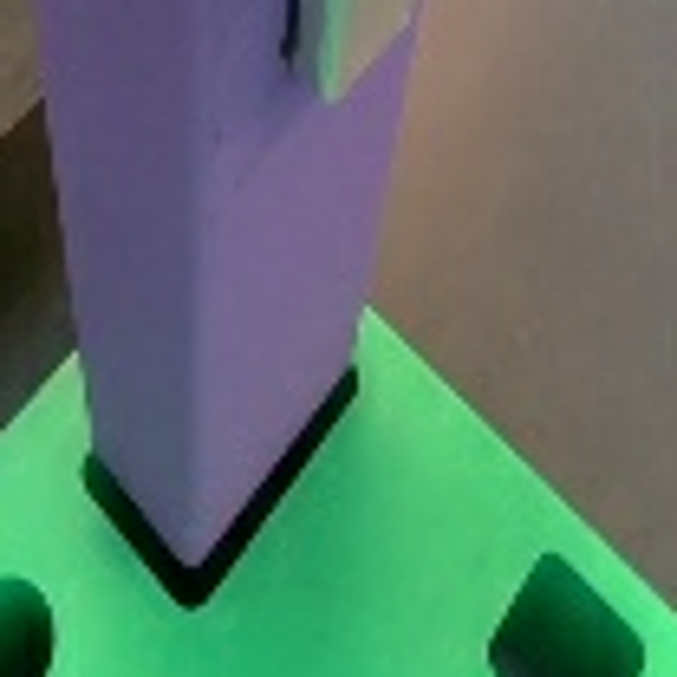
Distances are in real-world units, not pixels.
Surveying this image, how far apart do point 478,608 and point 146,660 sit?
0.239 feet

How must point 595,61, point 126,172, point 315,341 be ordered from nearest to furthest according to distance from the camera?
point 126,172 < point 315,341 < point 595,61

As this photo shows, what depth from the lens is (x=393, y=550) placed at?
9.37 inches

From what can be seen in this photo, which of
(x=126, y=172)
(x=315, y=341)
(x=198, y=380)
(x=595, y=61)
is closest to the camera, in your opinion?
(x=126, y=172)

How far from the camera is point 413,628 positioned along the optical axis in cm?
23.2

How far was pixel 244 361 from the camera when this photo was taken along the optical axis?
0.192 meters

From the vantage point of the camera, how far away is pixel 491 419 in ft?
1.014

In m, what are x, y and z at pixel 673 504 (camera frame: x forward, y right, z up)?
(0.307, 0.093, -0.034)

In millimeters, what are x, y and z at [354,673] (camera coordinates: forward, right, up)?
(227, 3, -53)

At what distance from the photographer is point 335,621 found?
0.230 m

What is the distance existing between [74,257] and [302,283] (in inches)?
1.70

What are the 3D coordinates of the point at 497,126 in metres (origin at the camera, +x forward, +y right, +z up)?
(0.351, 0.053, 0.054)

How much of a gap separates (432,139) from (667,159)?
0.258 feet

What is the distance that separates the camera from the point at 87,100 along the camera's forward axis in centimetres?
15.0

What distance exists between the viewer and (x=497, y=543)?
0.794 ft

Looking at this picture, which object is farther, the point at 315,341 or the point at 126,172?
the point at 315,341

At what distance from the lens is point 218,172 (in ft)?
0.477

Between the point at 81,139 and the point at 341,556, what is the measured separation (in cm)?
10.6

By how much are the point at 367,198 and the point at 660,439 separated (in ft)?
0.486

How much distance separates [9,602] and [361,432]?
86 mm

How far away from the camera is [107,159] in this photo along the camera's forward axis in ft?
0.510

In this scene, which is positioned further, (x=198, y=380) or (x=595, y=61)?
(x=595, y=61)
